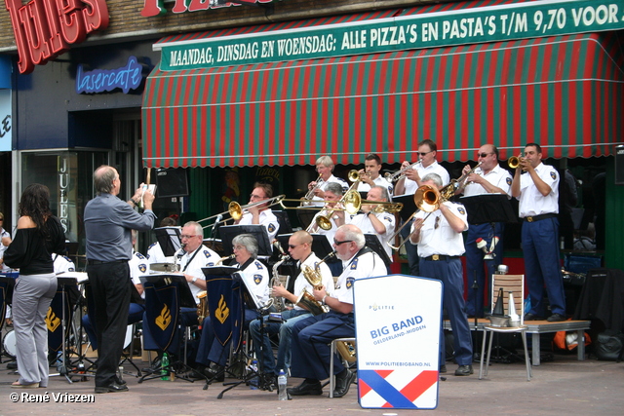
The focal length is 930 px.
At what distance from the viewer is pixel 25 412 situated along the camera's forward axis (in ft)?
27.3

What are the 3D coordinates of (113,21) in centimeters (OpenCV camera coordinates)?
(-356, -334, 1670)

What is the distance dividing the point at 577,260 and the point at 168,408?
6173 mm

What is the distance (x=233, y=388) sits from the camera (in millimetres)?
9633

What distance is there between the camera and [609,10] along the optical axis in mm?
11266

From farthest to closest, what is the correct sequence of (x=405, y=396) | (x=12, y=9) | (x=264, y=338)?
(x=12, y=9) → (x=264, y=338) → (x=405, y=396)

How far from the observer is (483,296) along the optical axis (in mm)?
11578

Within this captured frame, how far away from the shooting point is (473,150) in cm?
1241

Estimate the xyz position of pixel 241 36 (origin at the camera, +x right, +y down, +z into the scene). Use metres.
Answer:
(-1.14, -2.78, 15.08)

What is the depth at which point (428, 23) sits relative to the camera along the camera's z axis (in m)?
13.1

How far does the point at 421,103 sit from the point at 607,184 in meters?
2.74

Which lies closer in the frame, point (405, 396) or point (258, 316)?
point (405, 396)

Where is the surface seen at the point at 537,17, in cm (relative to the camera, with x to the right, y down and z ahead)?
(291, -247, 1203)

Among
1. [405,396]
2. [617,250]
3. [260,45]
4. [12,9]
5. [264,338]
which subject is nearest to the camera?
[405,396]

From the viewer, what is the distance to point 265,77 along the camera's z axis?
48.1 feet

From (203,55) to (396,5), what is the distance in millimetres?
3665

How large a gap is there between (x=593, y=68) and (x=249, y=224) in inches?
186

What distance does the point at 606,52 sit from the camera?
11.5 m

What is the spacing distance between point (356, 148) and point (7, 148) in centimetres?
846

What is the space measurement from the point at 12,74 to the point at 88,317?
30.0ft

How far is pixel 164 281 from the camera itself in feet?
33.3

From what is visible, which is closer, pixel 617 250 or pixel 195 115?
pixel 617 250

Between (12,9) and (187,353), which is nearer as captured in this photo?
(187,353)
